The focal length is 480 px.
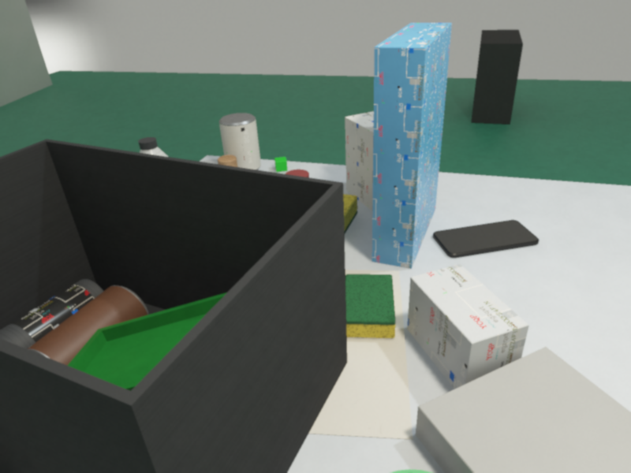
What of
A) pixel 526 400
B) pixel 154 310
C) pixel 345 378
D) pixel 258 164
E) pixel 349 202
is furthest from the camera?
pixel 258 164

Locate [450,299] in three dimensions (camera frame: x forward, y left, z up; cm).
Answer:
(50.1, -14.1, -6.5)

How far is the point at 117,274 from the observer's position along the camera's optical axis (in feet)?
2.084

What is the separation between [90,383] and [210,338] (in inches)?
2.55

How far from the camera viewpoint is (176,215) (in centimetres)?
52.8

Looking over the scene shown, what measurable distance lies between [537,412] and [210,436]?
0.948 feet

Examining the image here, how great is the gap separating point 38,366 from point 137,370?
0.600ft

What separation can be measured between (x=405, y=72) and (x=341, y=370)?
34.2 cm

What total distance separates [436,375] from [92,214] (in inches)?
17.66

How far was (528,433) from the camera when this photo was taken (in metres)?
0.402

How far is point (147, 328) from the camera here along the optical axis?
503 millimetres

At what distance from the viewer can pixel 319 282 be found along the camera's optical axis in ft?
1.356

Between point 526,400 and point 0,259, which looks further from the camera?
point 0,259

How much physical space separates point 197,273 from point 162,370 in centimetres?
32.7

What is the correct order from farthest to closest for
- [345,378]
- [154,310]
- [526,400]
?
[154,310] → [345,378] → [526,400]

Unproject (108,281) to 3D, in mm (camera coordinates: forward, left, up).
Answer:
(653, 281, -61)

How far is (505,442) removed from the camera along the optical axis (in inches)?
15.61

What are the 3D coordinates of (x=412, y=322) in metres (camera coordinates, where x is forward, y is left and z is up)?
(0.557, -0.113, -0.099)

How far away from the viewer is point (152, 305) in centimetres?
63.6

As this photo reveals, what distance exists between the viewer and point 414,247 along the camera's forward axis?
2.218ft

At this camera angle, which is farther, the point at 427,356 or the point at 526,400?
the point at 427,356

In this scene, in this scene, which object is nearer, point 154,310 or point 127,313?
point 127,313

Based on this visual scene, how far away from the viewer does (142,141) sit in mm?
826
